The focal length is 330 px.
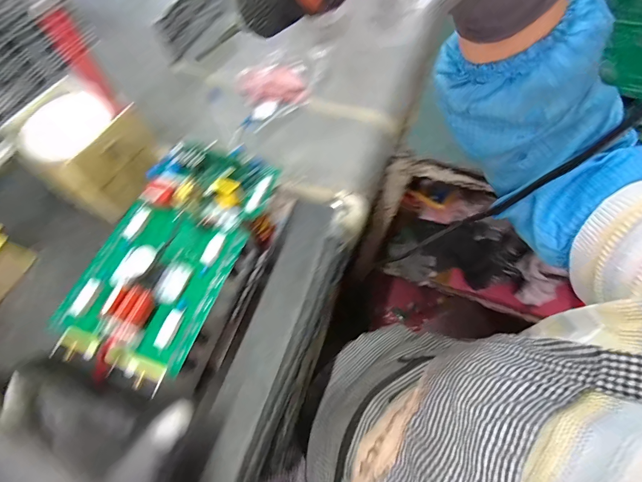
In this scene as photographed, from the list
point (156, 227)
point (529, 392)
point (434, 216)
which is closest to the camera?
point (529, 392)

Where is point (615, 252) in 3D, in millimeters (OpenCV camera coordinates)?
(199, 8, 224)

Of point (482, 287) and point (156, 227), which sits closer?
point (156, 227)

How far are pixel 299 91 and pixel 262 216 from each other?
0.934ft

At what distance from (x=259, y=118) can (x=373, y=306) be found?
66.1 cm

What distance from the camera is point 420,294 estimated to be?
123.1 centimetres

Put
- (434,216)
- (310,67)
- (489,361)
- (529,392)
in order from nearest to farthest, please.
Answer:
(529,392) → (489,361) → (310,67) → (434,216)

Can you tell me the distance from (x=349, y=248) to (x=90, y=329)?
0.944 feet

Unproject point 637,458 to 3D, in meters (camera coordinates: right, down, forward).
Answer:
(0.150, 0.103, 0.157)

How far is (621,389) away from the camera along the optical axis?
0.18 m

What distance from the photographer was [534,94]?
0.737ft

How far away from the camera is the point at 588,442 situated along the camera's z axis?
0.564 feet

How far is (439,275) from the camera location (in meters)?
0.85

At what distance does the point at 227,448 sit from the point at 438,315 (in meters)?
1.02

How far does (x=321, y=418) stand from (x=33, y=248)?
450mm

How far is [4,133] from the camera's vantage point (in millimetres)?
375

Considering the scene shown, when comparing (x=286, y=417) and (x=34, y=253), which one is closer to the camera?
(x=286, y=417)

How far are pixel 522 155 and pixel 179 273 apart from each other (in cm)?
31.1

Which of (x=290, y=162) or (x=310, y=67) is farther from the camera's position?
(x=310, y=67)

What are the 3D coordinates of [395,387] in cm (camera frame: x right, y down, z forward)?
(8.6, 17.0, 38.4)

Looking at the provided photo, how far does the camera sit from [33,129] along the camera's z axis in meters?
0.37

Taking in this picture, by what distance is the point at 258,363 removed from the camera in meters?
0.36

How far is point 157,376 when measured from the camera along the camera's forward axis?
26.9 centimetres
